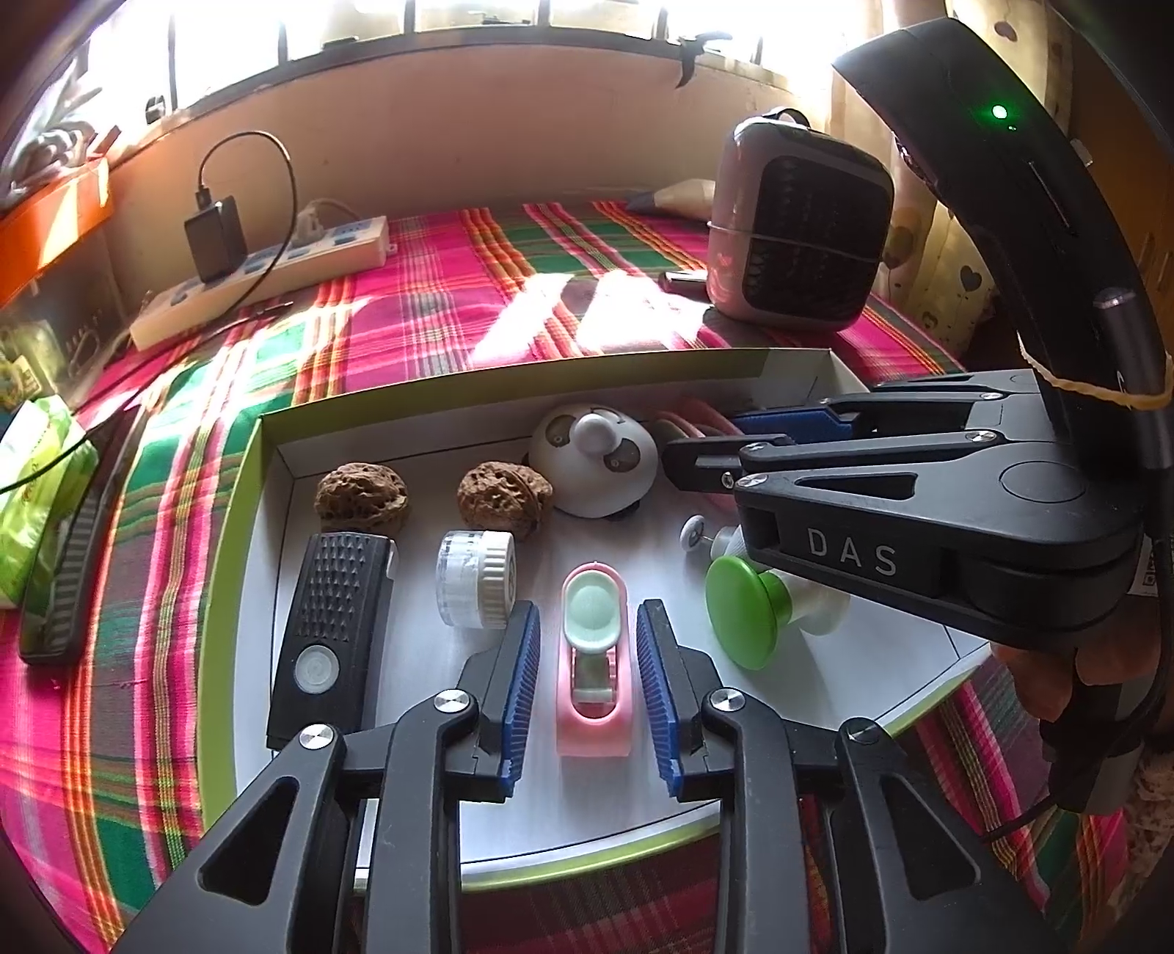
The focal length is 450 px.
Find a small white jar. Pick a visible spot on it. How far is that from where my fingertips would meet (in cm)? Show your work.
Where the fingertips would meet: at (585, 616), depth: about 13.1 cm
Small white jar: at (475, 579), depth: about 11.0 cm
Ahead = object depth - fingertip depth = 11.0 - 13.1 = -2.1 cm
Right of the fingertips: about -2.8 cm
Down from the fingertips: about -1.5 cm
Total distance = sqrt(ahead^2 + right^2 + down^2) = sqrt((-2.1)^2 + (-2.8)^2 + (-1.5)^2) = 3.8 cm
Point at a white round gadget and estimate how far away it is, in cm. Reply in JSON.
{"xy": [593, 461], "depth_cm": 14.7}
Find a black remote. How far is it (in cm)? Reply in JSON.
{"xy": [330, 630], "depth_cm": 9.9}
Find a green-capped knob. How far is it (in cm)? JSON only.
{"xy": [742, 616], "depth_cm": 11.3}
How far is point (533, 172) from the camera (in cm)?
40.1
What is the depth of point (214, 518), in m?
0.142
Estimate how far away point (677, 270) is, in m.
0.308
